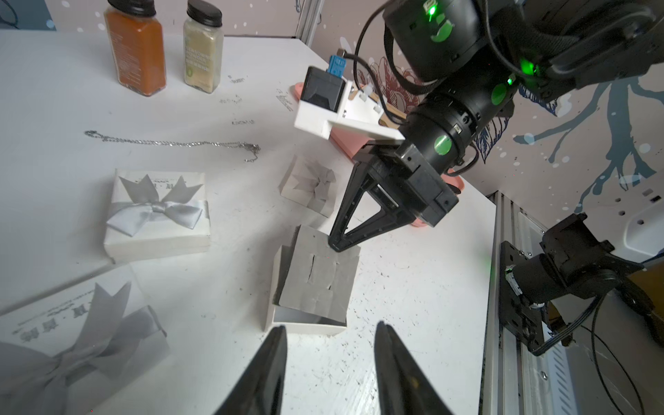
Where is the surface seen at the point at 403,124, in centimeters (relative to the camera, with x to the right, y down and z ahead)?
(6.5, -6.6, 21.0)

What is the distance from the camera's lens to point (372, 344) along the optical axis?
0.826 feet

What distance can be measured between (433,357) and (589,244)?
0.858ft

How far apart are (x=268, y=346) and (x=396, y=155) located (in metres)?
0.139

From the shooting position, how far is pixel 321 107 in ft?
0.608

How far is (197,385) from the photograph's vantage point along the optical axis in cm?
17.7

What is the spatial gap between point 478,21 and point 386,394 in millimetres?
219

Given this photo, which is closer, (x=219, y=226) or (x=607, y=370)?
(x=219, y=226)

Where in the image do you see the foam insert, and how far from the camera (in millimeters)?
(318, 277), 211 millimeters

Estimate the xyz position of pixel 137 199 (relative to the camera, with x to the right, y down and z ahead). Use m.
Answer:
(-0.166, -0.003, 0.200)

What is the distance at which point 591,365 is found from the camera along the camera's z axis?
370 mm

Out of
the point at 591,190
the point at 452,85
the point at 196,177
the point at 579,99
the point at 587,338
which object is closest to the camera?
the point at 452,85

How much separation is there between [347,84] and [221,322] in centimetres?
21.8

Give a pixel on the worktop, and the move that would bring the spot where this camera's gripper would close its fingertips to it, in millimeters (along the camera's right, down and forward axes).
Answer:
(54, 90), offset (-323, -173, 176)

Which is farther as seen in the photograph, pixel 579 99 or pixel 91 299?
pixel 579 99

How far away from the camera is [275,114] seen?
423 millimetres

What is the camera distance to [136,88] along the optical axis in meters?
0.314

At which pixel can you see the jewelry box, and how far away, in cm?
(305, 325), 21.7 cm

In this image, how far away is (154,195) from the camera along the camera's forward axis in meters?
0.208

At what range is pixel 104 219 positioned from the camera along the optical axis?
0.709ft

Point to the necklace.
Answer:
(172, 144)
